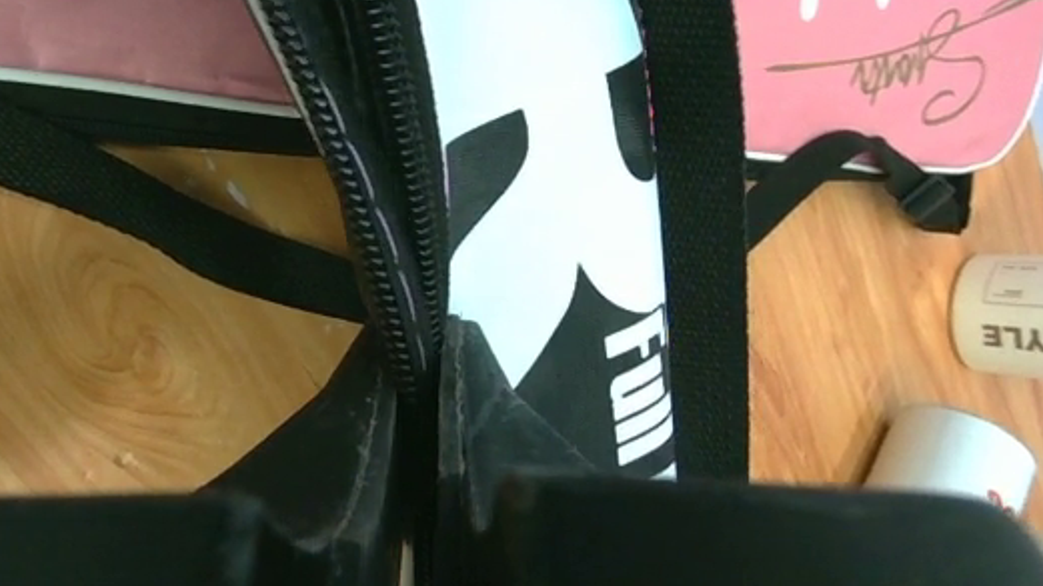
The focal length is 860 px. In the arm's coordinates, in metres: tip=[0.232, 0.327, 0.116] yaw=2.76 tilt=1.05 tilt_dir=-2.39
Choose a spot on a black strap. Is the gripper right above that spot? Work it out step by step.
Black strap: pixel (929, 197)
Going straight down, the gripper lands at: (180, 313)
Gap right in the image: about 0.372 m
Gap up in the image: about 0.044 m
Image right, in the arm's axes = (cos(yaw), sin(yaw)) = (cos(2.76), sin(2.76)) = (-0.928, 0.372)
Image up, in the arm's axes = (-sin(yaw), cos(yaw)) = (-0.372, -0.928)
Move = gap right * image right + gap up * image up = 0.372 * (-0.928, 0.372) + 0.044 * (-0.372, -0.928) = (-0.362, 0.098) m
Goal = tip + move = (0.232, 0.327) + (-0.362, 0.098) = (-0.130, 0.425) m
Distance to move = sqrt((-0.362)^2 + 0.098^2) = 0.375 m
Lined up (within 0.02 m)? 0.375 >= 0.02, so no
